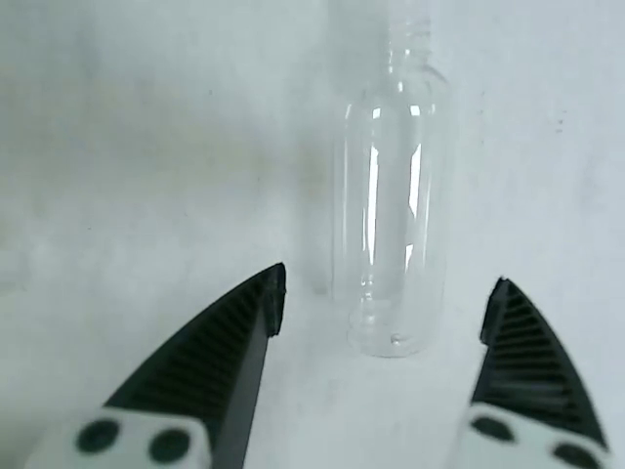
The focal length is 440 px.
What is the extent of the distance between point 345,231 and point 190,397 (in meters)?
0.11

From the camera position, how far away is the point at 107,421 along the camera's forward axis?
0.247 ft

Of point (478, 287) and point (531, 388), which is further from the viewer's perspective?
point (478, 287)

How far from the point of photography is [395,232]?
188 millimetres

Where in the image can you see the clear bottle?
(395, 195)

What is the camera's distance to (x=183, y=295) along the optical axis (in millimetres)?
193

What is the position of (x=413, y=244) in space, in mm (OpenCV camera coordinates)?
(40, 4, 190)

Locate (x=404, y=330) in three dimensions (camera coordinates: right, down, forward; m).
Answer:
(0.038, 0.044, 0.201)

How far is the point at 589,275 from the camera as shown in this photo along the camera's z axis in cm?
19.9

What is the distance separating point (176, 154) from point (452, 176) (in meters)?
0.11

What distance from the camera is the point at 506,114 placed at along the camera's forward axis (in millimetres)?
177

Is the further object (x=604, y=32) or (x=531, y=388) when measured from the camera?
(x=604, y=32)

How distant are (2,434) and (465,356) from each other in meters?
0.22

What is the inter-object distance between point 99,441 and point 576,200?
7.57 inches

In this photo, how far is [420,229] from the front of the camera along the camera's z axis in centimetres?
18.8

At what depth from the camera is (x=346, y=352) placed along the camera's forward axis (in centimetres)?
20.3

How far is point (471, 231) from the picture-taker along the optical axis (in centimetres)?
19.0

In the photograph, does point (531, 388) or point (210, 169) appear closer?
point (531, 388)
